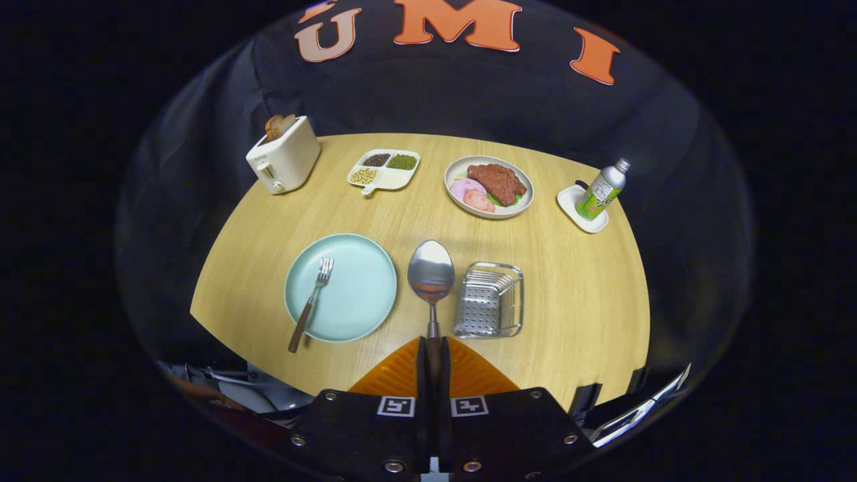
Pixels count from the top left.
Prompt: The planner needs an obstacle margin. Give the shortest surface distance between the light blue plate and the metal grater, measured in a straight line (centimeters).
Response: 9

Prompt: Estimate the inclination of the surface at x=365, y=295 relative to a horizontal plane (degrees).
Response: 3

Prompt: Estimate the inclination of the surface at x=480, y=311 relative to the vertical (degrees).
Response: 89

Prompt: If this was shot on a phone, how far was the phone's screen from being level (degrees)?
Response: 31

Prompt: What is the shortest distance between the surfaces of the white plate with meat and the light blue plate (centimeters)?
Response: 18

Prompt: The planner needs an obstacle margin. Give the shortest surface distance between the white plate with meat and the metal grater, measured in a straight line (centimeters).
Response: 15

